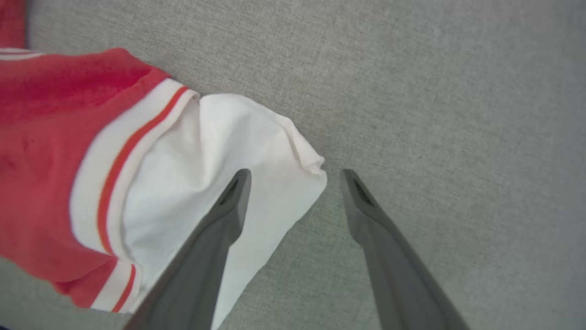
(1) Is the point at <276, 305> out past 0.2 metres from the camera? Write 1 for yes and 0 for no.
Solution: 0
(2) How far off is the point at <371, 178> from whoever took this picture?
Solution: 0.131 metres.
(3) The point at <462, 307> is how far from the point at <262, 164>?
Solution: 0.163 metres.
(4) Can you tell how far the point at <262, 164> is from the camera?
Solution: 0.119 metres.
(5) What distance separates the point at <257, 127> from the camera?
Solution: 0.115 metres.
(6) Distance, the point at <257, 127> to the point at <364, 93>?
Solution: 0.065 metres.
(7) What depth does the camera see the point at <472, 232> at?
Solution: 0.139 metres.
